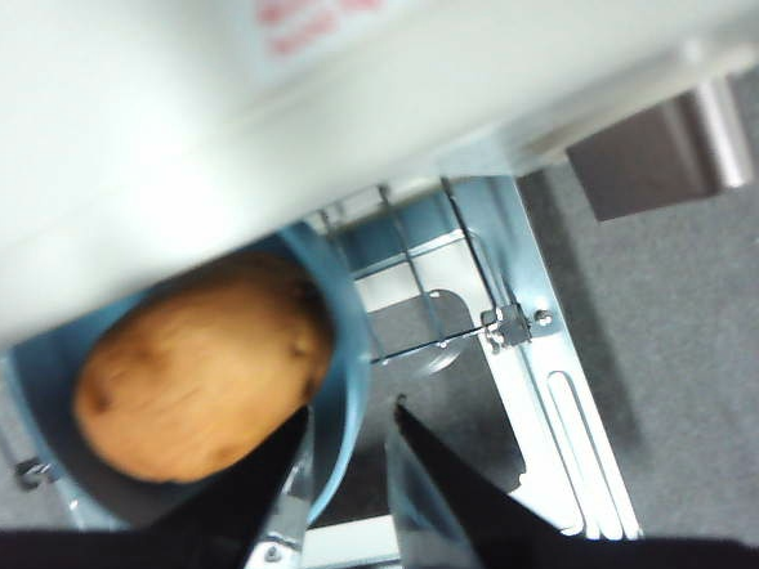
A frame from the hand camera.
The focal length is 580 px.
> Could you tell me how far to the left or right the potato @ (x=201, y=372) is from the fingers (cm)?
3.9 cm left
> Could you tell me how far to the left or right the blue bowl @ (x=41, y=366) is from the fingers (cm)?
10.0 cm left
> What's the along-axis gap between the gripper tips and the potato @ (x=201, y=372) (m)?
0.016 m
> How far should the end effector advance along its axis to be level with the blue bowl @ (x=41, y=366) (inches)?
2.1 in
